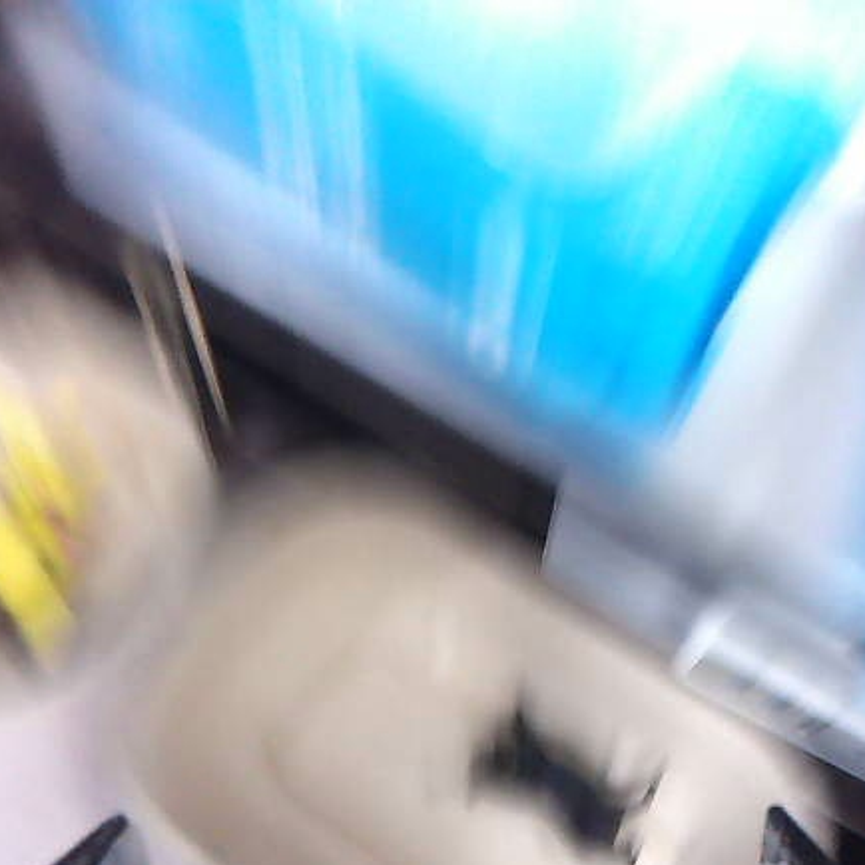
Using the usual image convention with the origin at the top-left corner, which has a greater row index: the black doll at x=563, y=780 or the blue wipes pack at x=553, y=180? -> The black doll.
Is it true that the blue wipes pack at x=553, y=180 is closer to the camera than the black doll at x=563, y=780? -> Yes.
Suppose a radar at the camera lens pinged once. Would the echo off the black doll at x=563, y=780 arrive before the echo off the blue wipes pack at x=553, y=180? -> No.
